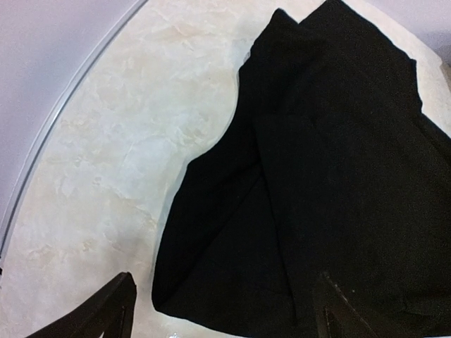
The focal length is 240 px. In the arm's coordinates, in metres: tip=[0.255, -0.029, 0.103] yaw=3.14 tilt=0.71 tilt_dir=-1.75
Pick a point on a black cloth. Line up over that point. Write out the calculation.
Black cloth: pixel (326, 175)
Where the gripper would land: (206, 260)
Offset right in the image ≈ 0.116 m
Offset up in the image ≈ 0.074 m
Image right, in the arm's axes = (cos(yaw), sin(yaw)) = (cos(3.14), sin(3.14)) = (-1.000, 0.002)
Image up, in the arm's axes = (-sin(yaw), cos(yaw)) = (-0.002, -1.000)
Move = offset right * image right + offset up * image up = 0.116 * (-1.000, 0.002) + 0.074 * (-0.002, -1.000) = (-0.116, -0.074) m
Target = tip + move = (0.255, -0.029) + (-0.116, -0.074) = (0.139, -0.103) m
Distance to move = sqrt((-0.116)^2 + (-0.074)^2) = 0.138 m
Lined up already (within 0.02 m)? 0.138 >= 0.02, so no
